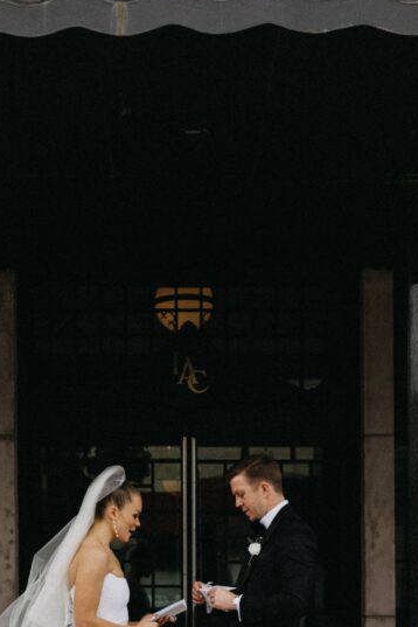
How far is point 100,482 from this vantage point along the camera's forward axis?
716 centimetres

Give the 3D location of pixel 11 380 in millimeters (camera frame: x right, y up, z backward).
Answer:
(-1315, -442, -10160)

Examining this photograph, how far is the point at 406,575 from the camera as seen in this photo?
801 centimetres

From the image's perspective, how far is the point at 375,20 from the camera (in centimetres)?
639

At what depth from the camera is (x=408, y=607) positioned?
7.99 meters

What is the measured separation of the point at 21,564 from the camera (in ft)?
33.1

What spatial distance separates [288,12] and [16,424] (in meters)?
4.56

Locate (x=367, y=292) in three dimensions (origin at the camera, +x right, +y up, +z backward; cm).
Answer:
(107, 14, -1041)

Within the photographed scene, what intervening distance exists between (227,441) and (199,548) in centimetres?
73

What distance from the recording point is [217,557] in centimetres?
1016

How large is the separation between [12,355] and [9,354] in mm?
17

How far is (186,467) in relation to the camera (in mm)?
10162

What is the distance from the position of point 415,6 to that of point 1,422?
4.77 meters

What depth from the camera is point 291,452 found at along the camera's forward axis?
33.9 feet

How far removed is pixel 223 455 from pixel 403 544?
2.30 meters

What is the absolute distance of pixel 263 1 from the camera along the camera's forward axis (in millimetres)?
6363

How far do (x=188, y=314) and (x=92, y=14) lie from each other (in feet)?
13.6

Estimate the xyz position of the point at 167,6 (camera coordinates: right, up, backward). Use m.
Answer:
(-0.17, 1.26, -6.37)
